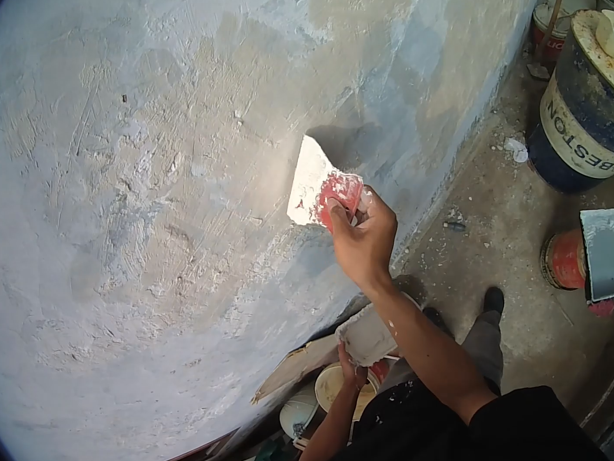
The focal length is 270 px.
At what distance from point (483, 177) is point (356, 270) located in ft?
4.449

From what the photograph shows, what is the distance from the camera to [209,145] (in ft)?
0.833

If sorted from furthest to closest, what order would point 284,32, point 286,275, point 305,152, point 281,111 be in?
1. point 286,275
2. point 305,152
3. point 281,111
4. point 284,32

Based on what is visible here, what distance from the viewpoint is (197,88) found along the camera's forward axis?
204 mm

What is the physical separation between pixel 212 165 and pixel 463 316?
54.88 inches

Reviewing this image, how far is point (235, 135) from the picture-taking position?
0.880 ft

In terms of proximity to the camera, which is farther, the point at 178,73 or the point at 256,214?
the point at 256,214

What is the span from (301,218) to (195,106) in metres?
0.213

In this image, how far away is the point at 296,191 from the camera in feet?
1.202

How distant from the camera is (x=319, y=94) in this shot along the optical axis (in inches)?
12.50

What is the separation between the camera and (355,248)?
278 mm

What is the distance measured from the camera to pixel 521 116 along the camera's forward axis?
1158 mm

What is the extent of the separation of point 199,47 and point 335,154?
0.935 feet

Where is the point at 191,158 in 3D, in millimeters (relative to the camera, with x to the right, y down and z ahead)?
(-120, -71, 246)

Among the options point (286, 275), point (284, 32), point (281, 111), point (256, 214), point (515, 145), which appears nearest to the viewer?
point (284, 32)

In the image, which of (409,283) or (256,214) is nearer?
(256,214)

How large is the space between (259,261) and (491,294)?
123.3 cm

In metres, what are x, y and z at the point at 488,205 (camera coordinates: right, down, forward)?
(0.973, -0.134, 1.194)

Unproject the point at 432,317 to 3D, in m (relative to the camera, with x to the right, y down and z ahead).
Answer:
(0.636, 0.460, 1.213)

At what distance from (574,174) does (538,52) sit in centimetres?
110.8

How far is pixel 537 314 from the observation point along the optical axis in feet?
3.197

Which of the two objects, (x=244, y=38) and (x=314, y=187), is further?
(x=314, y=187)

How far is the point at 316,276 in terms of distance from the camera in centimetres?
65.2
